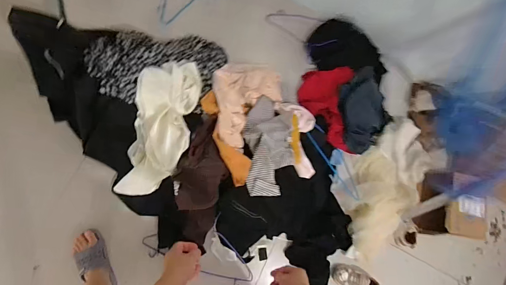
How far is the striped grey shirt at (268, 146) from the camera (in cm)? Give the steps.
Edges: (267, 96), (269, 196)
Real span ≈ 37.6 cm
Span in the image = √((269 − 267)² + (196 − 96)²) = 100 px
Focal length ≈ 300 px
Distance from the camera = focal length × real span ÷ span in the image = 300 × 37.6 ÷ 100 = 112.8 cm
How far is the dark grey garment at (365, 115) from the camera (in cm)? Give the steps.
Edges: (355, 71), (367, 149)
Real span ≈ 33.8 cm
Span in the image = √((367 − 355)² + (149 − 71)²) = 79 px
Distance from the camera = focal length × real span ÷ span in the image = 300 × 33.8 ÷ 79 = 128.4 cm
